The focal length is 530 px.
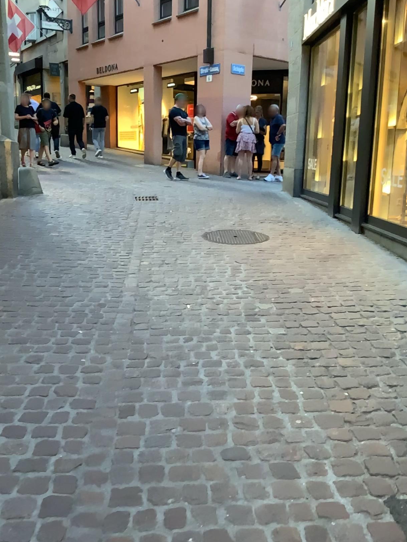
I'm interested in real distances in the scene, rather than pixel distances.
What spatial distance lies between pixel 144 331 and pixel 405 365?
1.45 m

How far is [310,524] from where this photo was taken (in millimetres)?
1694

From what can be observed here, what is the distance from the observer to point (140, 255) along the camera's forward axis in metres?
4.80

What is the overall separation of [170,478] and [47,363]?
1.10 metres

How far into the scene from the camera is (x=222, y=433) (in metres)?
2.16

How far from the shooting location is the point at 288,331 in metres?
3.20

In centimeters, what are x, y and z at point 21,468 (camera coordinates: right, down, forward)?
(-65, 70, 192)

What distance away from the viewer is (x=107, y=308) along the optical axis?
3514 millimetres

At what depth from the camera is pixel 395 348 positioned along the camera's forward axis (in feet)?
9.71

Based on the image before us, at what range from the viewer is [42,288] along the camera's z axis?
3.84 meters

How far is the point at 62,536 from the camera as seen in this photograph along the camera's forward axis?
1.63 metres

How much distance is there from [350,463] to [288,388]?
590 mm

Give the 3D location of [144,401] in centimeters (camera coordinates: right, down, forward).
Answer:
(-26, 58, 241)

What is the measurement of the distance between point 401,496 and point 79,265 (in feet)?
10.5

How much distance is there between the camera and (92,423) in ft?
7.26

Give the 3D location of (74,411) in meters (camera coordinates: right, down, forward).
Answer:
(-0.55, 0.60, 2.30)

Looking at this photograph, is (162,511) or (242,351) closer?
(162,511)

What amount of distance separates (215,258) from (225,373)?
7.02 ft

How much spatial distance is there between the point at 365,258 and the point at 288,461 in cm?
308
